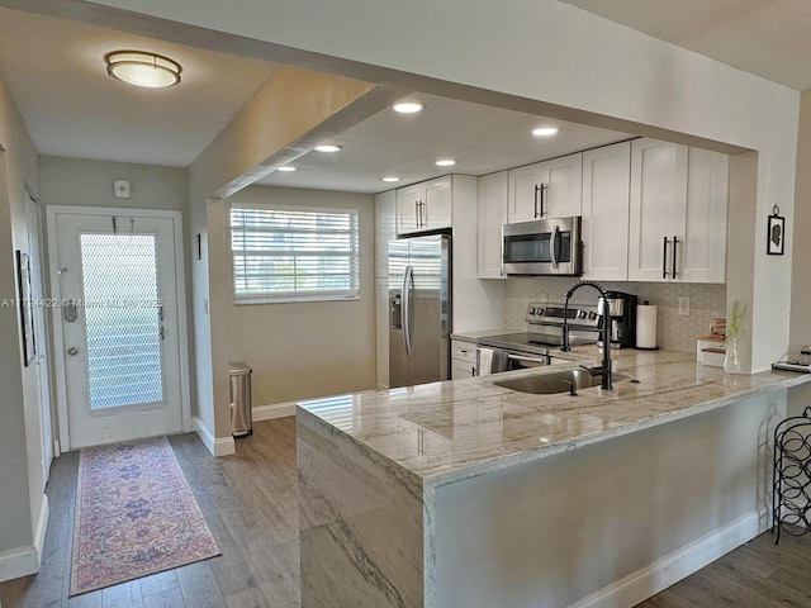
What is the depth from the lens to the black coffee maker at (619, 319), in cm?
360.2
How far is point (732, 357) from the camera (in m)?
2.66
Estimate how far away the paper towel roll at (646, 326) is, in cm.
351.2
